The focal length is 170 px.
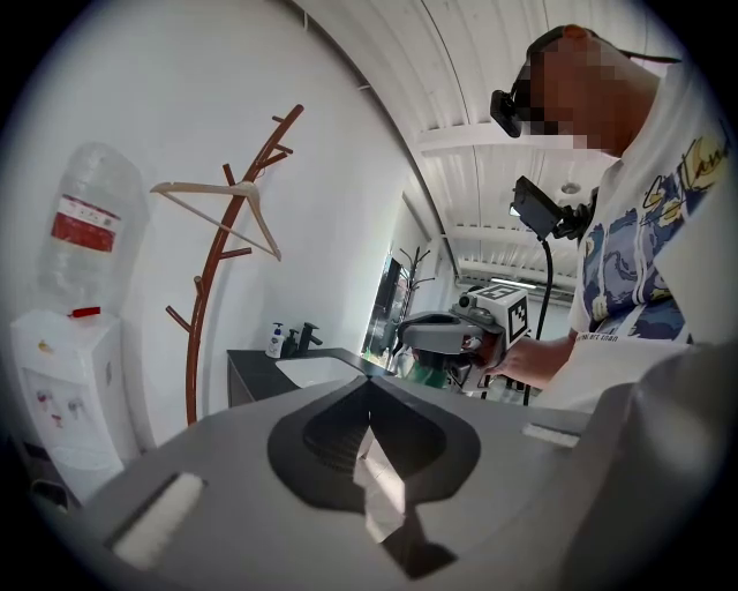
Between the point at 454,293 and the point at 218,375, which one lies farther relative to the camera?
the point at 454,293

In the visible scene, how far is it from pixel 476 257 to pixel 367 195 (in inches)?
133.27

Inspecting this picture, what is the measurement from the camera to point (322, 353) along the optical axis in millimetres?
1031

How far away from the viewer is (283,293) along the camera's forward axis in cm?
84.2

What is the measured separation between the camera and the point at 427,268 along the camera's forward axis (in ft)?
9.29

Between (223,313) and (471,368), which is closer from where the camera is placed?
(471,368)

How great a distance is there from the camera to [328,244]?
3.332 feet

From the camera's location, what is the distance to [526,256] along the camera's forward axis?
104.35 inches

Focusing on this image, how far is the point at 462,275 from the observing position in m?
4.26

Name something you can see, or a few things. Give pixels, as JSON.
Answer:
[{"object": "rack", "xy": [202, 301]}]

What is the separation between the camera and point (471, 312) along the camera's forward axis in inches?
9.05

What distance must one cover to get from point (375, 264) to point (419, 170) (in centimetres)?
130.2

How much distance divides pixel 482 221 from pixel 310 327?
2.84 m

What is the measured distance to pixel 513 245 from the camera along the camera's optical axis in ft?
8.22

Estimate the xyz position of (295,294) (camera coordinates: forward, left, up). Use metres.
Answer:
(0.904, 0.394, -0.008)

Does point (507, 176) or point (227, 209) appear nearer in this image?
point (227, 209)

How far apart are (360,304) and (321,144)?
1.11 meters

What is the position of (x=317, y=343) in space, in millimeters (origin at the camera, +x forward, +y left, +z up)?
(880, 268, -263)
